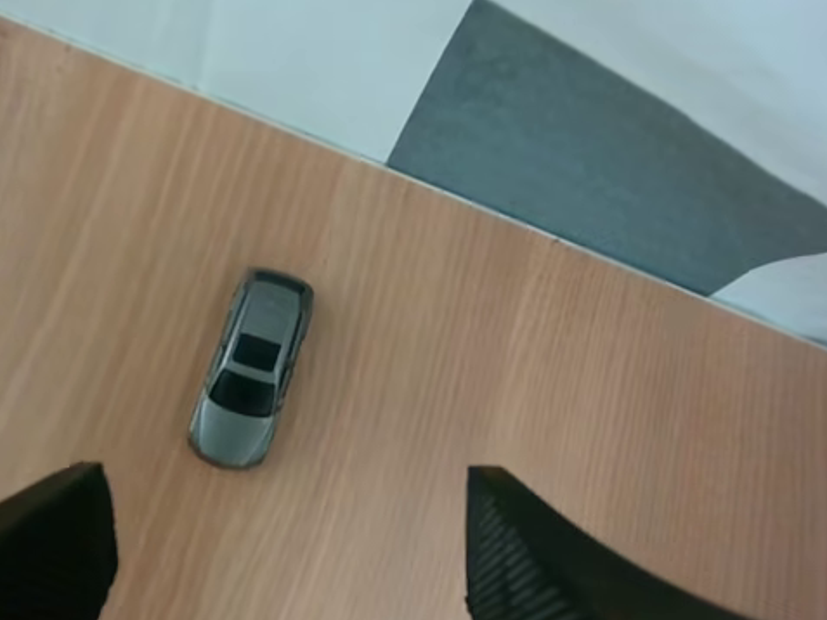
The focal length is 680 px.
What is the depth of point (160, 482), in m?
0.219
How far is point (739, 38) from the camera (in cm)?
17.9
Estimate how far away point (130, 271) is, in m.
0.230
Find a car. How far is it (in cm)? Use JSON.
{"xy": [234, 418], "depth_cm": 21.2}
